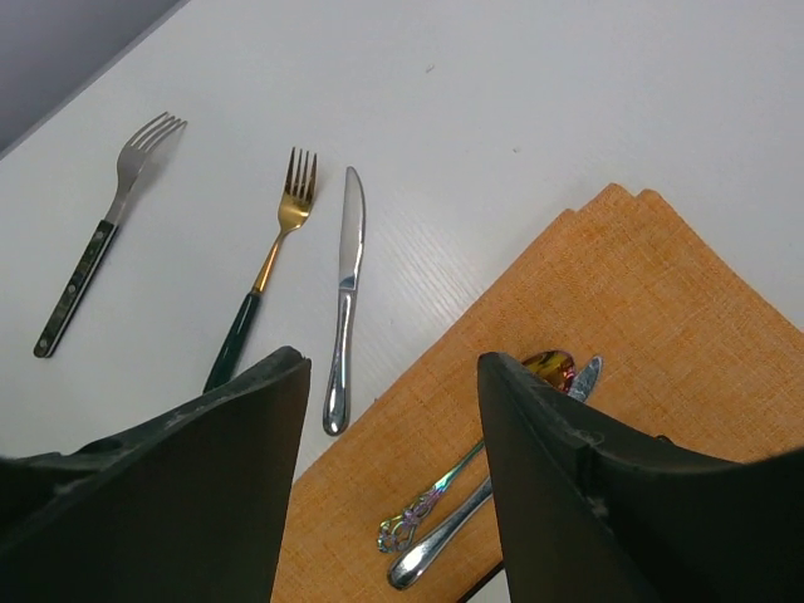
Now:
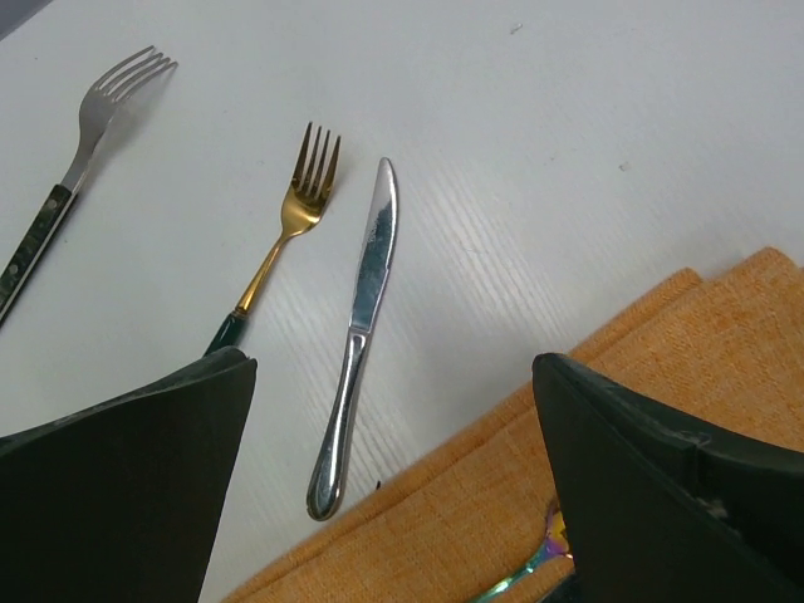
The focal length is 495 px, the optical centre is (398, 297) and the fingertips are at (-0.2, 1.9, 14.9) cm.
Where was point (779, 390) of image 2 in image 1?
[637, 277]
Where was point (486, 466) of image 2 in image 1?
[449, 359]
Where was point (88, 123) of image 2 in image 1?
[124, 172]
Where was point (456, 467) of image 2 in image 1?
[428, 365]
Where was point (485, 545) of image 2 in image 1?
[459, 425]
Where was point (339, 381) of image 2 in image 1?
[336, 329]
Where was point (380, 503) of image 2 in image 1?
[377, 408]
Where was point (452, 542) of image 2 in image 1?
[434, 424]
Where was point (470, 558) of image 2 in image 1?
[449, 436]
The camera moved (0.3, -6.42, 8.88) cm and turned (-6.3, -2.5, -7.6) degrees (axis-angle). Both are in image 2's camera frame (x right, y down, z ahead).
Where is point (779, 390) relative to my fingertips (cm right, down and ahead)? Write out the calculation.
In image 1: (637, 277)
Lens distortion: small
Without the rotation = (637, 277) rotated by (6.3, 2.5, 7.6) degrees = (670, 255)
Shift in y = 255 − 390 = -135 px
Pixels from centre = 255 − 297 = -42 px
Depth = (focal length × move down − pixels from centre × move ahead) ÷ shift = (495 × (-6.42) − (-42) × 8.88) ÷ (-135) = (-3177.9 − (-372.96)) ÷ (-135) = -2804.94 ÷ (-135) = 20.8 cm
Right of the camera ≈ 16.2 cm
Down from the camera ≈ 3.9 cm
Offset = (right, down, depth) − fingertips = (16.2, 3.9, 20.8) − (-0.2, 1.9, 14.9) = (16.4, 2.0, 5.9) cm
Would the fingertips close on that exact spot? no
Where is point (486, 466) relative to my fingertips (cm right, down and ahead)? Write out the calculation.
In image 1: (449, 359)
Lens distortion: small
Without the rotation = (449, 359) rotated by (6.3, 2.5, 7.6) degrees = (465, 312)
Shift in y = 312 − 466 = -154 px
Pixels from centre = 312 − 297 = 15 px
Depth = (focal length × move down − pixels from centre × move ahead) ÷ shift = (495 × (-6.42) − 15 × 8.88) ÷ (-154) = (-3177.9 − 133.2) ÷ (-154) = -3311.1 ÷ (-154) = 21.5 cm
Right of the camera = (x − centre x) × depth ÷ focal length = (486 − 398) × 21.5 ÷ 495 = 3.8 cm
Down from the camera = (y − centre y) × depth ÷ focal length = (466 − 297) × 21.5 ÷ 495 = 7.3 cm
Offset = (right, down, depth) − fingertips = (3.8, 7.3, 21.5) − (-0.2, 1.9, 14.9) = (4.0, 5.4, 6.6) cm
Would the fingertips close on that exact spot? no
